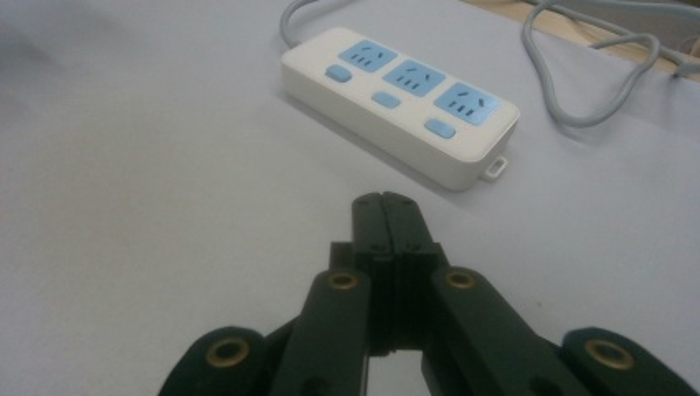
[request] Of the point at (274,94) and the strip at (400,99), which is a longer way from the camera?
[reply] The point at (274,94).
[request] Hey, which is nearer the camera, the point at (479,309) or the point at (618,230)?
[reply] The point at (479,309).
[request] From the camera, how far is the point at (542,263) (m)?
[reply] 0.200 m.
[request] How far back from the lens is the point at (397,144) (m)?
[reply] 0.234 m.
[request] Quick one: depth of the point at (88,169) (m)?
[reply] 0.234 m.
